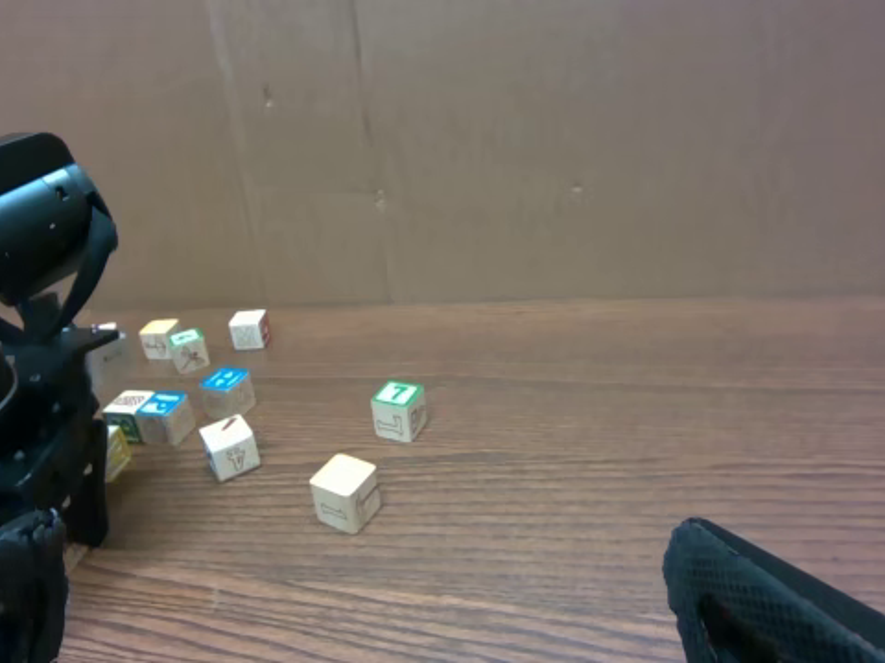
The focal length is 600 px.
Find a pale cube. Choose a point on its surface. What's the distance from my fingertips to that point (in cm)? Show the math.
Where the fingertips would meet: at (380, 548), depth ≈ 9.5 cm
Pale cube: at (343, 485), depth ≈ 34.5 cm
Ahead = object depth - fingertip depth = 34.5 - 9.5 = 25.0 cm
Right of the fingertips ≈ -2.2 cm
Down from the fingertips ≈ 5.5 cm
Total distance = √(ahead² + right² + down²) = √(25.0² + (-2.2)² + 5.5²) = 25.7 cm
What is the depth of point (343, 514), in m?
0.347
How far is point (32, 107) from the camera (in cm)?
66.4
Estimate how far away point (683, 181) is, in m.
0.532
